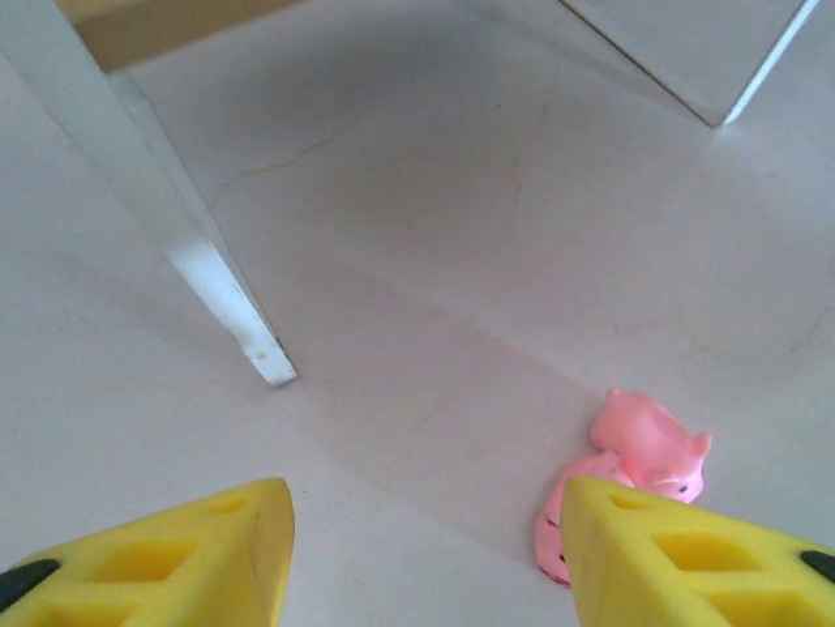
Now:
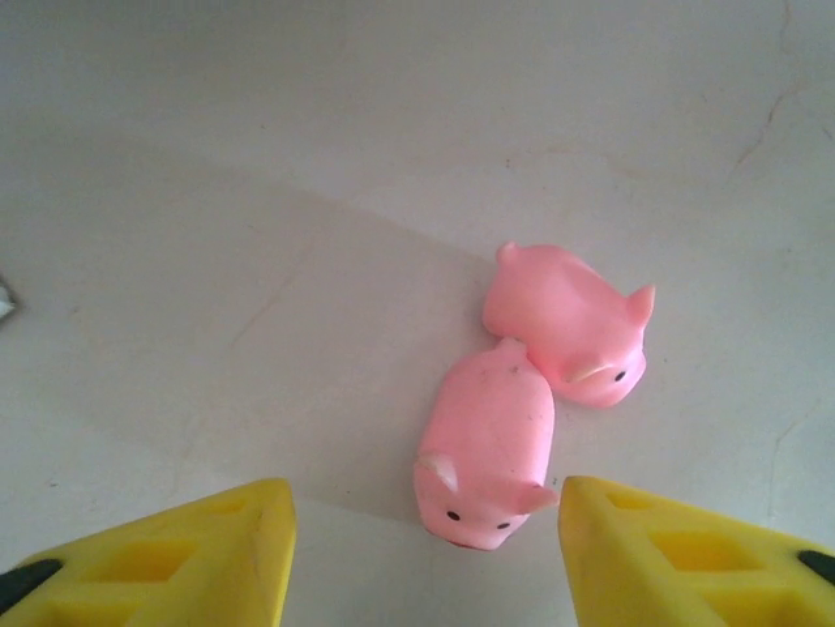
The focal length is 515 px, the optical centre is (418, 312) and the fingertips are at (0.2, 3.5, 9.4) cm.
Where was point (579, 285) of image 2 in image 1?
[661, 423]
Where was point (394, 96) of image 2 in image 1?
[544, 272]
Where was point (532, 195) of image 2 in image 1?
[633, 354]
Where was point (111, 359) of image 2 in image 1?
[346, 418]
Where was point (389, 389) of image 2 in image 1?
[522, 471]
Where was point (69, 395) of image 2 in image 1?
[319, 436]
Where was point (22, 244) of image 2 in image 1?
[302, 336]
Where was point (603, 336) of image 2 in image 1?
[673, 460]
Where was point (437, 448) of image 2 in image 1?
[553, 511]
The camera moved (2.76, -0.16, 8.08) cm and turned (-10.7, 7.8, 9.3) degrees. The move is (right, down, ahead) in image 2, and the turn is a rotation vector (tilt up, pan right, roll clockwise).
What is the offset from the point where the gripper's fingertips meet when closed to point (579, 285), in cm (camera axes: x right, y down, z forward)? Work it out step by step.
Same point in image 1: (661, 423)
Lens distortion: small
With the camera's turn undone = (661, 423) rotated by (10.7, -7.8, -9.3) degrees = (583, 290)
Shift in y = 290 - 285 = 5 px, too small to triangulate
Depth by eye ≈ 12.5 cm
Right of the camera = (x - centre x) * depth / focal length = (579 - 418) * 12.5 / 515 = 3.9 cm
Down from the camera = (y - centre y) * depth / focal length = (285 - 312) * 12.5 / 515 = -0.7 cm
From the fingertips = (right, down, depth) - fingertips = (3.9, -0.7, 12.5) - (0.2, 3.5, 9.4) = (3.7, -4.2, 3.1) cm
If I closed now, would that point be between the fingertips? no
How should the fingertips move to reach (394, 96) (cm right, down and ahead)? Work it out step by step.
Same point in image 1: (544, 272)
Lens distortion: small
With the camera's turn undone = (544, 272) rotated by (10.7, -7.8, -9.3) degrees = (459, 160)
Shift in x = 459 - 394 = 65 px
Pixels from centre = 459 - 418 = 41 px
Depth = (focal length * move right - pixels from centre * move ahead) / shift = (515 * 2.76 - 41 * 8.08) / 65 = (1421.4 - 331.28) / 65 = 1090.12 / 65 = 16.8 cm
Right of the camera = (x - centre x) * depth / focal length = (394 - 418) * 16.8 / 515 = -0.8 cm
Down from the camera = (y - centre y) * depth / focal length = (96 - 312) * 16.8 / 515 = -7.0 cm
From the fingertips = (right, down, depth) - fingertips = (-0.8, -7.0, 16.8) - (0.2, 3.5, 9.4) = (-1.0, -10.5, 7.4) cm
If I closed now, would that point be between the fingertips? no
